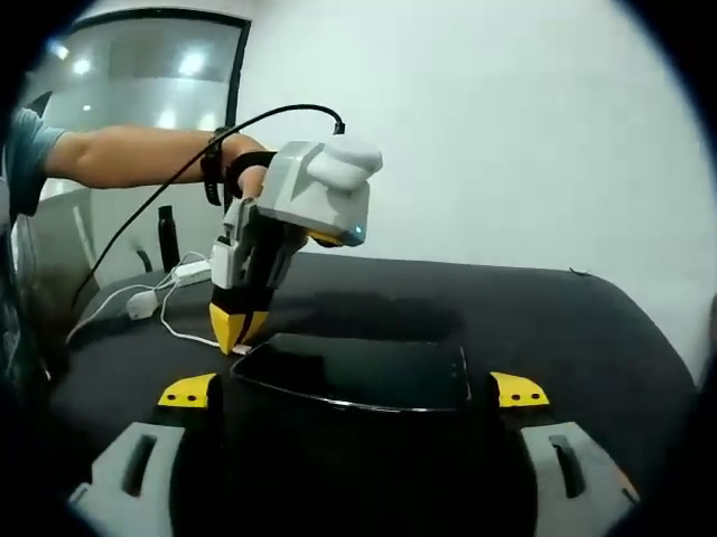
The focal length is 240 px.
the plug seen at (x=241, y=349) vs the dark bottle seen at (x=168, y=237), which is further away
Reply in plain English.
I think the dark bottle.
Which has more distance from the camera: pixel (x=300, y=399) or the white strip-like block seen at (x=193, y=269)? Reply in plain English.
The more distant is the white strip-like block seen at (x=193, y=269).
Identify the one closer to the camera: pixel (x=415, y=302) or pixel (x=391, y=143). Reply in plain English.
Pixel (x=415, y=302) sits closer.
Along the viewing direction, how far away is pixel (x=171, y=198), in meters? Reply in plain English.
The depth is 0.814 m.
